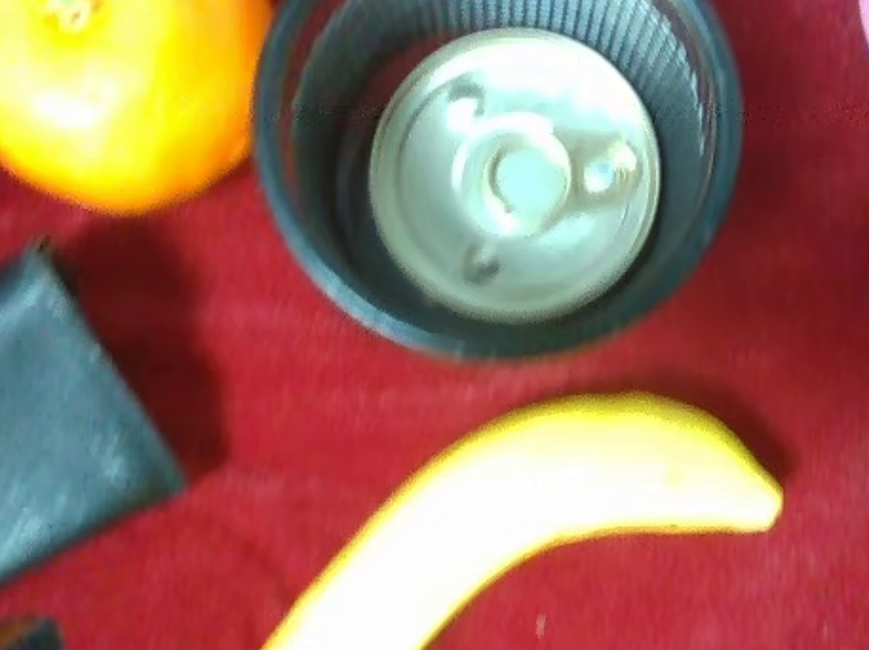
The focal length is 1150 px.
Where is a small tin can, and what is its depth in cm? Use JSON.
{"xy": [514, 164], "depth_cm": 27.1}
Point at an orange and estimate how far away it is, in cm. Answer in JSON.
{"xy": [99, 63], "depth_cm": 24.9}
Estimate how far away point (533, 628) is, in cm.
30.8
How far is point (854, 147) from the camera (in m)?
0.306
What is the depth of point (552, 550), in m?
0.308
